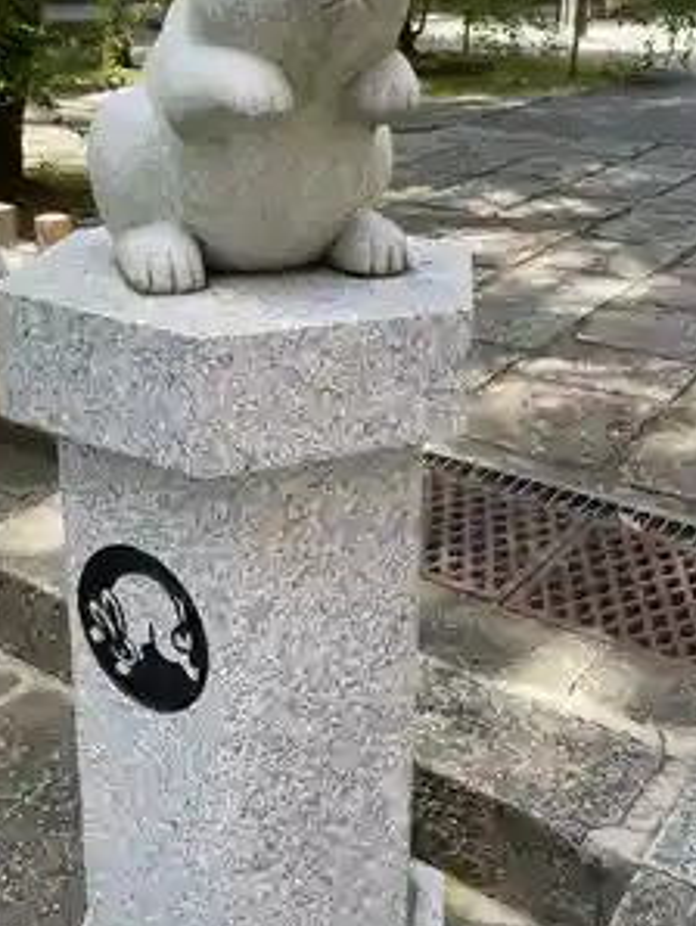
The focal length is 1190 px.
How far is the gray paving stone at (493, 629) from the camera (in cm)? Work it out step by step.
Endpoints: (424, 597), (548, 644)
True size: about 29.6 cm
Apparent size = sqrt((548 - 424)^2 + (644 - 597)^2) = 133 px
Depth = focal length * true size / apparent size = 1190 * 29.6 / 133 = 264.8 cm
